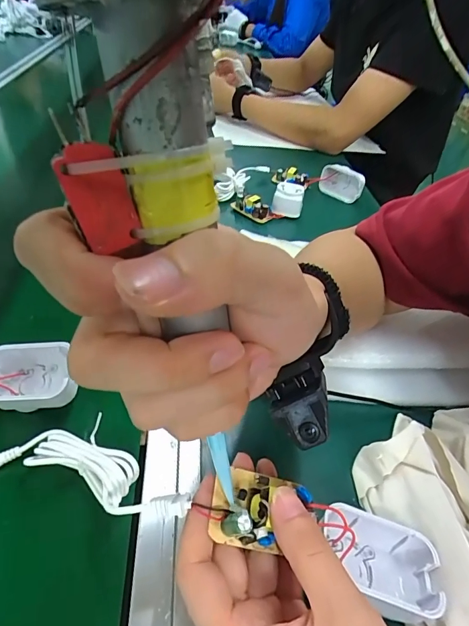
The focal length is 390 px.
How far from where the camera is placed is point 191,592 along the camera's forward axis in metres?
0.18

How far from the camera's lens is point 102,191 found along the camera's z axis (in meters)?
0.11

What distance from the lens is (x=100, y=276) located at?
109 mm

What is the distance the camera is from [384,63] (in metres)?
0.74

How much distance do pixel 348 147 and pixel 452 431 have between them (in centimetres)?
66.7

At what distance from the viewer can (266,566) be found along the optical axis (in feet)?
0.67

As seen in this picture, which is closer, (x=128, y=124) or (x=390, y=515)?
(x=128, y=124)

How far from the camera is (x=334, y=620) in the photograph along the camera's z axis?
165 mm

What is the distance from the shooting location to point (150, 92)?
3.73 inches

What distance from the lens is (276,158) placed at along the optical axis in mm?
805

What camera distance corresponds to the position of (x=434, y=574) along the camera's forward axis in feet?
0.75

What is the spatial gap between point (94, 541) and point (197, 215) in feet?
0.69

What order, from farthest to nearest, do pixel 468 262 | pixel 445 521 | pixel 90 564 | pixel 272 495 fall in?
pixel 468 262
pixel 445 521
pixel 90 564
pixel 272 495

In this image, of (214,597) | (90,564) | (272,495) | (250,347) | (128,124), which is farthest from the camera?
(90,564)

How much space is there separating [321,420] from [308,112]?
2.716 ft

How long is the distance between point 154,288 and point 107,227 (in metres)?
0.03

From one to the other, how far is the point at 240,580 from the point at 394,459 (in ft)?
0.45

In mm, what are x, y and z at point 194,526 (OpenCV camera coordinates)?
(-20, 108, 200)

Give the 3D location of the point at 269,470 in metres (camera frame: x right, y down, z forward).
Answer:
(0.021, 0.092, 0.232)

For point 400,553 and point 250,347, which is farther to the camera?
point 400,553

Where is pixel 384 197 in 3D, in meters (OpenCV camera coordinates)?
(0.375, -0.288, 0.982)

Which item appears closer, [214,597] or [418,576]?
[214,597]

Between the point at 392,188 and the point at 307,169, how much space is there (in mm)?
287
